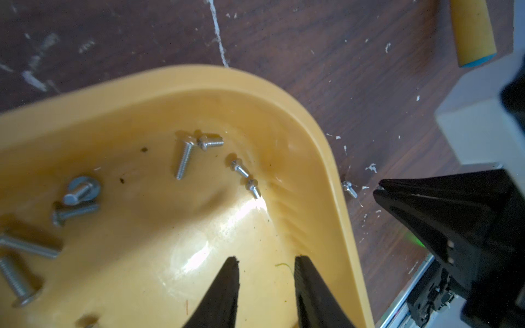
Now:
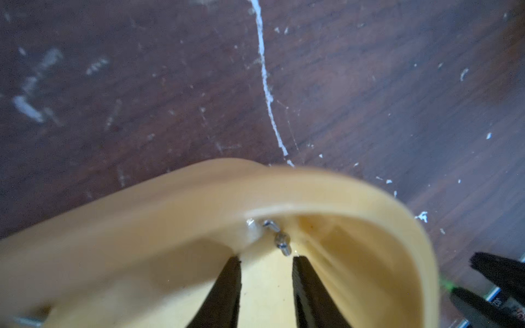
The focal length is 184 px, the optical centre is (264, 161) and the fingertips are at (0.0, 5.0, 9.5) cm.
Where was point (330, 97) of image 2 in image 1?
[278, 67]
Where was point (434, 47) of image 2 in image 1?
[360, 26]
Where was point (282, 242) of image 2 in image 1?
[251, 185]
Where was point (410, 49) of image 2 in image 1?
[340, 28]
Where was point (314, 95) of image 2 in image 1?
[264, 66]
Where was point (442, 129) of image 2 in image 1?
[377, 92]
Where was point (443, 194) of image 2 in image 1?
[387, 148]
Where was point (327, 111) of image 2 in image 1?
[277, 79]
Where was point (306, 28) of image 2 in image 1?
[251, 13]
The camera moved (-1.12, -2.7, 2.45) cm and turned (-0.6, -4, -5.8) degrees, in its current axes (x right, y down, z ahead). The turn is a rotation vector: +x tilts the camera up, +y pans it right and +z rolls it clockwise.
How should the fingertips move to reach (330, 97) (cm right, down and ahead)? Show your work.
In image 1: (278, 67)
Lens distortion: small, but non-square pixels can throw off triangulation
Depth ≈ 9.9 cm
Right of the camera = (x − centre x) × depth / focal length = (330 − 264) × 9.9 / 184 = 3.6 cm
Down from the camera = (y − centre y) × depth / focal length = (97 − 161) × 9.9 / 184 = -3.4 cm
From the fingertips = (right, down, depth) − fingertips = (3.6, -3.4, 9.9) − (0.0, 5.0, 9.5) = (3.6, -8.4, 0.4) cm
Is that point where the fingertips would close? no
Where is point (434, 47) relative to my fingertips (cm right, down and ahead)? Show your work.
In image 1: (360, 26)
Lens distortion: small
Without the rotation = (360, 26) rotated by (0.6, 4, 5.8) degrees = (392, 29)
Disparity in x = 392 − 434 = -42 px
Pixels from centre = 392 − 264 = 128 px
Depth = (focal length × move right − pixels from centre × move ahead) / disparity = (184 × (-1.12) − 128 × 2.45) / (-42) = (-206.08 − 313.6) / (-42) = -519.68 / (-42) = 12.4 cm
Right of the camera ≈ 11.5 cm
Down from the camera ≈ -7.2 cm
From the fingertips = (right, down, depth) − fingertips = (11.5, -7.2, 12.4) − (0.0, 5.0, 9.5) = (11.5, -12.2, 2.9) cm
Is that point where the fingertips would close? no
